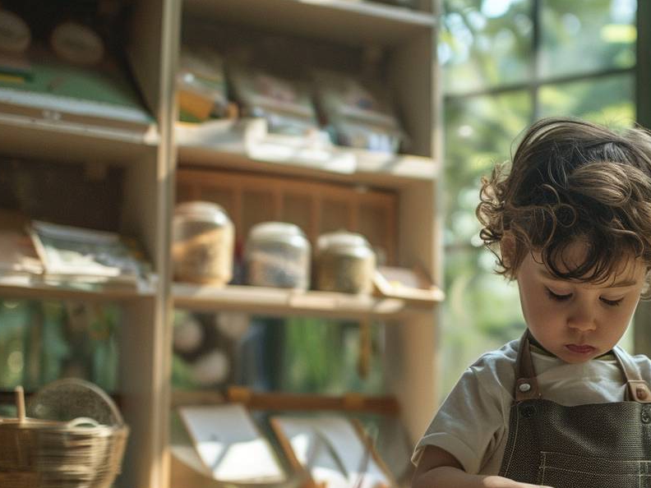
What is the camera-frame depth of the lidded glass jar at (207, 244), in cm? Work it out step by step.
Edge pixels: (204, 201), (204, 285)
Physical size parallel to the image plane: about 18.4 cm
Apparent size = 285 - 201 = 84 px
Focal length: about 1160 px
Distance from the camera = focal length * physical size / apparent size = 1160 * 18.4 / 84 = 254.1 cm
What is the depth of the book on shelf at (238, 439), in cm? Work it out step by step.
Edge pixels: (178, 408), (285, 477)
Physical size parallel to the image plane: about 29.3 cm
Apparent size = sqrt((285 - 178)^2 + (477 - 408)^2) = 127 px
Distance from the camera = focal length * physical size / apparent size = 1160 * 29.3 / 127 = 267.6 cm
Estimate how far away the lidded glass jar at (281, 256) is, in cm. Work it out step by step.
Edge pixels: (278, 221), (278, 289)
Physical size parallel to the image plane: about 15.4 cm
Apparent size = 289 - 221 = 68 px
Distance from the camera = focal length * physical size / apparent size = 1160 * 15.4 / 68 = 262.7 cm
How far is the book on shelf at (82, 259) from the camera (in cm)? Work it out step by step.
Edge pixels: (34, 249), (150, 268)
Physical size parallel to the image plane: about 24.9 cm
Apparent size = sqrt((150 - 34)^2 + (268 - 249)^2) = 118 px
Distance from the camera = focal length * physical size / apparent size = 1160 * 24.9 / 118 = 244.8 cm
